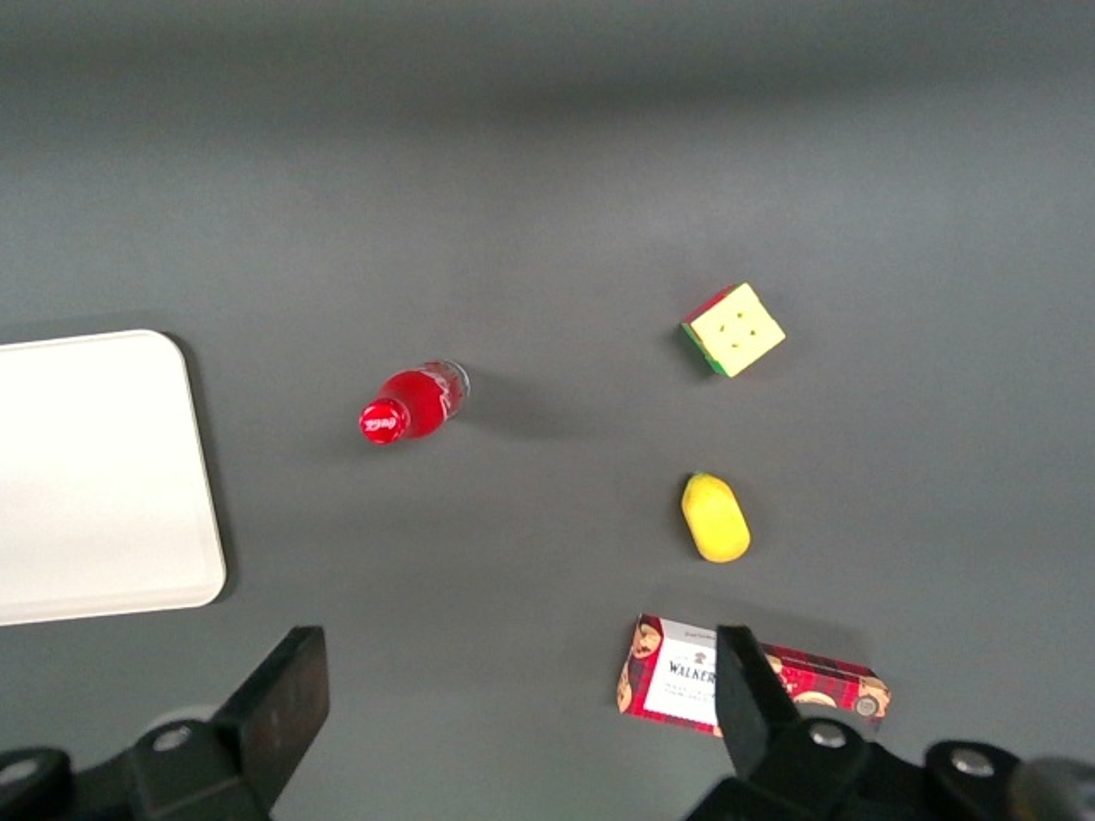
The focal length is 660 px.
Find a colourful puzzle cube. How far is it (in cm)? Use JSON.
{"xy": [731, 329], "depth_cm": 53.4}
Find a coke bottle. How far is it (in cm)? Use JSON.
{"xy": [416, 401], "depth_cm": 46.5}
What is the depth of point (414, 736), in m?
0.657
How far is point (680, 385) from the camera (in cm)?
60.0
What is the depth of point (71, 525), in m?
0.624
